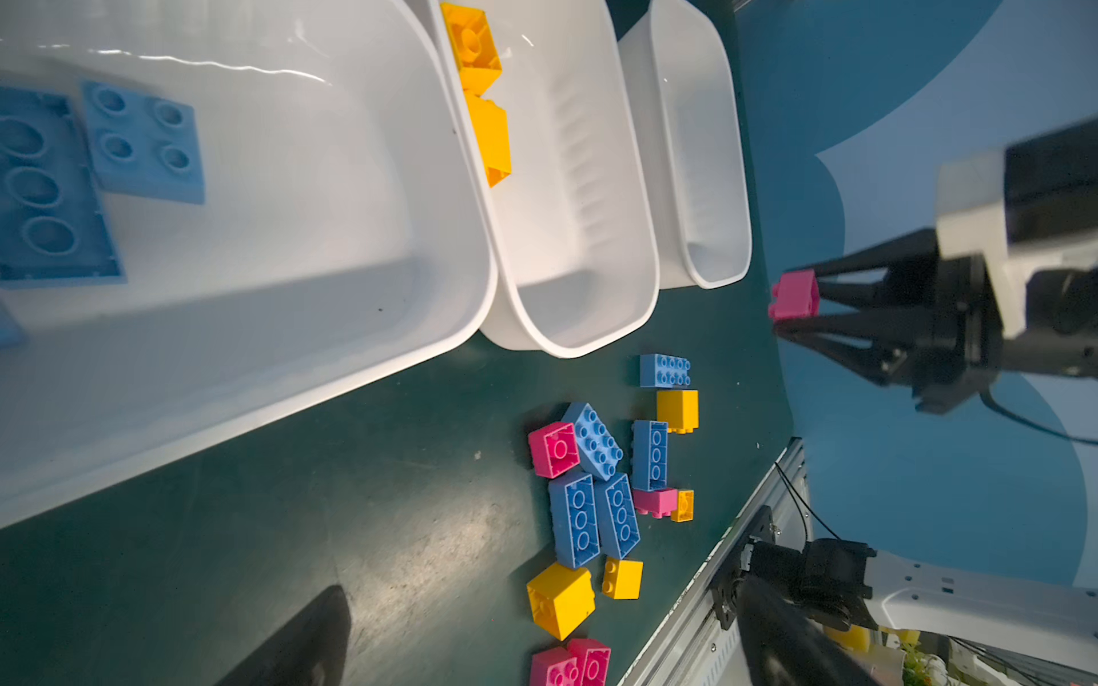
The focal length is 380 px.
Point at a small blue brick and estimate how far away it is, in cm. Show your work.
Position in the image: (573, 487)
Edges: (569, 472), (579, 566)
Span in pixels = sqrt((579 - 569)**2 + (566 - 472)**2) = 95 px
Physical span ~ 7.1 cm
Depth = focal length * physical span / span in pixels = 380 * 7.1 / 95 = 28.4 cm
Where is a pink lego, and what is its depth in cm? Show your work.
Position in the image: (798, 289)
Edges: (789, 272), (795, 318)
Span in pixels = sqrt((795 - 789)**2 + (318 - 272)**2) = 46 px
Physical span ~ 3.3 cm
Depth = focal length * physical span / span in pixels = 380 * 3.3 / 46 = 27.3 cm
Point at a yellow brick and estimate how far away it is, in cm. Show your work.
Position in the image: (562, 596)
Edges: (535, 621), (589, 571)
Span in pixels = sqrt((589 - 535)**2 + (621 - 571)**2) = 74 px
Physical span ~ 5.3 cm
Depth = focal length * physical span / span in pixels = 380 * 5.3 / 74 = 27.2 cm
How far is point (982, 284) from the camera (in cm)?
20.7
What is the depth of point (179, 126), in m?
0.15
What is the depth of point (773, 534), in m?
0.62
